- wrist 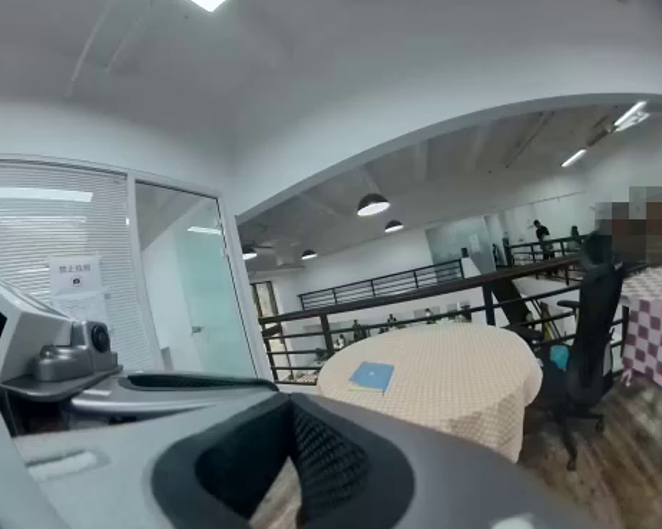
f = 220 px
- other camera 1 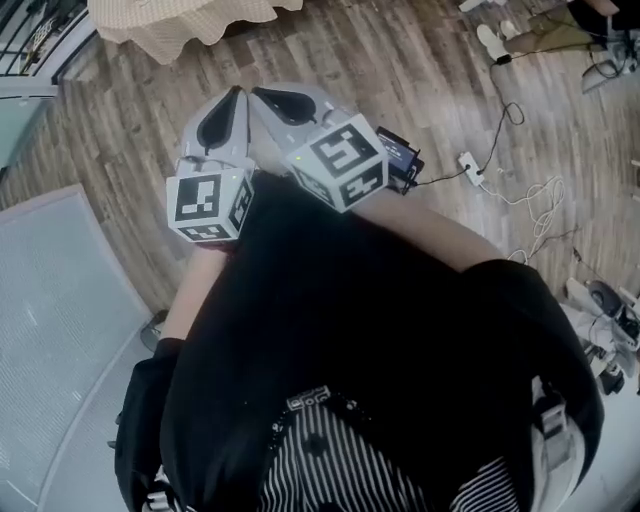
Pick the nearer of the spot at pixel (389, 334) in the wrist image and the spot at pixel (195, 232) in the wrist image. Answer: The spot at pixel (389, 334) in the wrist image
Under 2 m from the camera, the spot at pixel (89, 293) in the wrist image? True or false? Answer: True
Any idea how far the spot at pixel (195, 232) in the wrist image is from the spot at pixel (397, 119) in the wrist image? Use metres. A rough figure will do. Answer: 2.3 m
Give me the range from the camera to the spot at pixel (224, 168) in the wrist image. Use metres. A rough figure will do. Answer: 2.4 m
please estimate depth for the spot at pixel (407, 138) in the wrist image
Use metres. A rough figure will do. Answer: 1.8 m
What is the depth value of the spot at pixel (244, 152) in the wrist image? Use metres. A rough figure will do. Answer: 2.5 m
